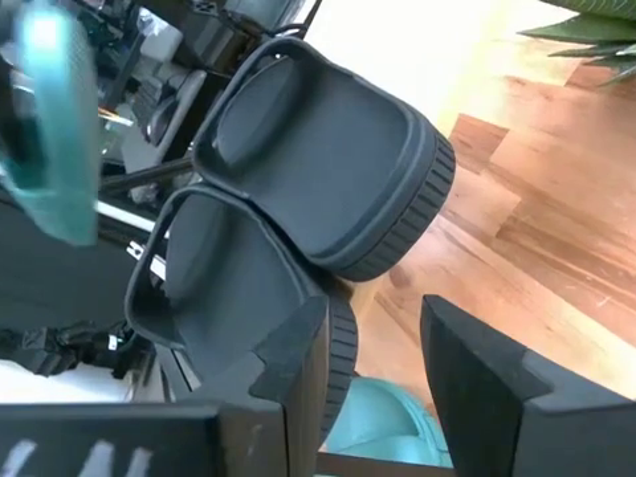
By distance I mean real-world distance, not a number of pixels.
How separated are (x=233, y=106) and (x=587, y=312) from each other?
24.2cm

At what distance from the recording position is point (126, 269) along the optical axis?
2.498ft

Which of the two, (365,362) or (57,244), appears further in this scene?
(57,244)

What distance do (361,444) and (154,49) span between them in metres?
1.197

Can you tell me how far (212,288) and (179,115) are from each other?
911 mm

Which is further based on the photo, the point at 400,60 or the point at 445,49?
the point at 400,60

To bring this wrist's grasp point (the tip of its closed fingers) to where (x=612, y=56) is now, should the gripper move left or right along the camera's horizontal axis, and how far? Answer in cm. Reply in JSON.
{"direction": "right", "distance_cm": 13.5}

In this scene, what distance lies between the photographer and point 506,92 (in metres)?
0.364

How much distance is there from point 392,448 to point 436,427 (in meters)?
0.036

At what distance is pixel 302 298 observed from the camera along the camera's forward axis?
16.6 cm

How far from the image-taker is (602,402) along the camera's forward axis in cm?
5.6

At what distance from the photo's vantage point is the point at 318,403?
0.271 ft

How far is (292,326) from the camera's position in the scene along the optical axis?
8.5 centimetres

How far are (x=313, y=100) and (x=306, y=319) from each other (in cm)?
16.2

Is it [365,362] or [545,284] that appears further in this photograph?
[365,362]

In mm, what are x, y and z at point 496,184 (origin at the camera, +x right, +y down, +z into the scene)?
(143, -43, 338)

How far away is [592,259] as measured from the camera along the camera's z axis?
260 millimetres

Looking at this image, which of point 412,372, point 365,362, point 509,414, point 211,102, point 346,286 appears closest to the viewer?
point 509,414

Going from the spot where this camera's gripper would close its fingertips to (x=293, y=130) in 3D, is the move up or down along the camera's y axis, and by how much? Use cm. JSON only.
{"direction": "up", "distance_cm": 7.6}

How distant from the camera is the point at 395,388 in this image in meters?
0.315

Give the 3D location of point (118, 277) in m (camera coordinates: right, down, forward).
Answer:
(-0.348, 0.069, 0.767)

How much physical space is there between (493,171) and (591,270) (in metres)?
0.118

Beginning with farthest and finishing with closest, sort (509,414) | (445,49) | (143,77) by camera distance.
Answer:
(143,77)
(445,49)
(509,414)

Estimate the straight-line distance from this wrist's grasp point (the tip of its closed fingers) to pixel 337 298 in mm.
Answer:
60

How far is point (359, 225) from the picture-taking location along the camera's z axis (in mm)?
152

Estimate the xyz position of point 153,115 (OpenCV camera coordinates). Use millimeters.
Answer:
(-423, -315, 1127)

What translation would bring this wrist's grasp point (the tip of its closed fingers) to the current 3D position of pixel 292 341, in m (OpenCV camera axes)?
(-0.021, -0.001, -0.031)
